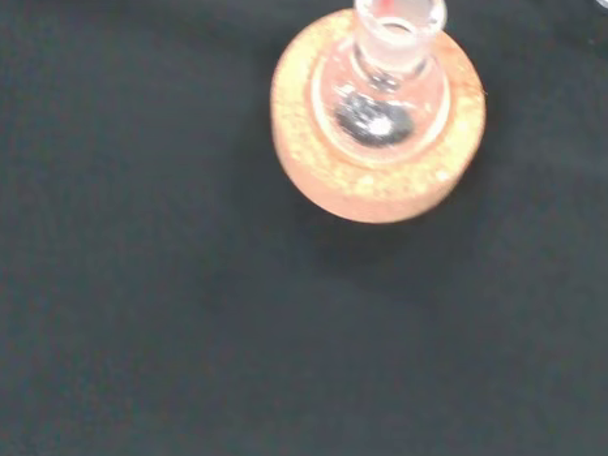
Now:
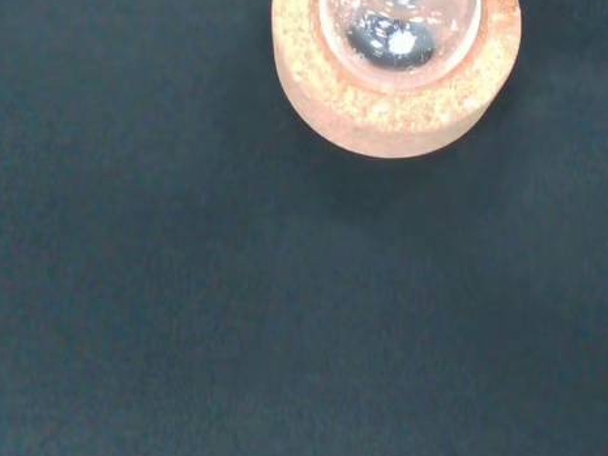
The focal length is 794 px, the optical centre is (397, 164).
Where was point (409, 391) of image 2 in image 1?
[394, 430]
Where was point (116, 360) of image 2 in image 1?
[136, 407]
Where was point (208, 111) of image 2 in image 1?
[215, 185]
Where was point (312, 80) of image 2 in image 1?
[307, 157]
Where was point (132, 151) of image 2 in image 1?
[149, 222]
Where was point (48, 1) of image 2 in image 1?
[76, 93]
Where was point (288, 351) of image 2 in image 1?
[287, 396]
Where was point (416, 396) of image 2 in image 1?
[401, 434]
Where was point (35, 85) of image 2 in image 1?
[64, 165]
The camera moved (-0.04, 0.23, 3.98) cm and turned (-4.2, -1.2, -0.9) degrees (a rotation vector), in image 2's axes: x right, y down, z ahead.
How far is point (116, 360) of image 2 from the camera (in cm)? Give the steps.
Match in image 1: (136, 407)
Lens distortion: small
With the camera's turn undone = (136, 407) rotated by (4.2, 1.2, 0.9) degrees = (156, 339)
Parallax in x = 156 - 116 = 40 px
Pixels from centre = 156 - 397 = -241 px
Depth = (focal length * move right - pixels from centre * move ahead) / parallax = (794 * (-0.04) - (-241) * 3.98) / 40 = (-31.76 - (-959.18)) / 40 = 927.42 / 40 = 23.2 cm
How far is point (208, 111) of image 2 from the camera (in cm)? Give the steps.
Match in image 1: (215, 185)
Lens distortion: small
With the camera's turn undone = (215, 185) rotated by (4.2, 1.2, 0.9) degrees = (232, 124)
Parallax in x = 232 - 208 = 24 px
Pixels from centre = 232 - 397 = -165 px
Depth = (focal length * move right - pixels from centre * move ahead) / parallax = (794 * (-0.04) - (-165) * 3.98) / 24 = (-31.76 - (-656.7)) / 24 = 624.94 / 24 = 26.0 cm
